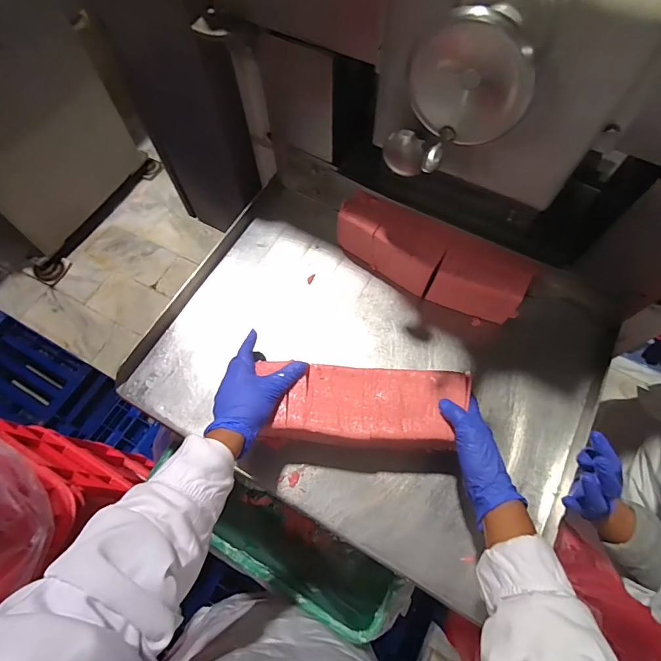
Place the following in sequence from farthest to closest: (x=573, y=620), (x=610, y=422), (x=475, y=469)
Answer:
(x=610, y=422) > (x=475, y=469) > (x=573, y=620)

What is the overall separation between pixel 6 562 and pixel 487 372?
2.099 ft

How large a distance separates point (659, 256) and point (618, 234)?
5.6 centimetres

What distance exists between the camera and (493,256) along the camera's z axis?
0.571m

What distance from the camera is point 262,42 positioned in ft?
1.675

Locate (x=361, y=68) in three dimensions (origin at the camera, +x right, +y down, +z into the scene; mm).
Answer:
(39, -332, 504)

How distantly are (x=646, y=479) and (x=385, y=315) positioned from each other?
1.619 ft

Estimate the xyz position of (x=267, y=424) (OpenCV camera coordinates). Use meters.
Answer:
(-0.078, 0.116, 0.488)

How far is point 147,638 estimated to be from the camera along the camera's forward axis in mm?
306

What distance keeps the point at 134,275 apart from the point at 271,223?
1.219 m

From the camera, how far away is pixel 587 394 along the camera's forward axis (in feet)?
1.893

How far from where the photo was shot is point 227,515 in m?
0.943

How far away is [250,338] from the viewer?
55.6 cm

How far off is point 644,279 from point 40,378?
166.0cm

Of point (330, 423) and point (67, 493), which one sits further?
point (67, 493)

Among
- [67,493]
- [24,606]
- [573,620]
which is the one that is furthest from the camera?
[67,493]

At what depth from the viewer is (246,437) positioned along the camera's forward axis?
1.465 ft

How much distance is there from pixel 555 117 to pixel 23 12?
1638 millimetres

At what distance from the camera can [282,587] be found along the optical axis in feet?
2.317

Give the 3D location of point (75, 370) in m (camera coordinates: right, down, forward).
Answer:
(-0.873, 0.136, 1.361)

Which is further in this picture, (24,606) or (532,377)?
(532,377)

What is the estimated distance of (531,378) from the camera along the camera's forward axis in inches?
23.44

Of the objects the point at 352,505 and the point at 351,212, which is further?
the point at 351,212
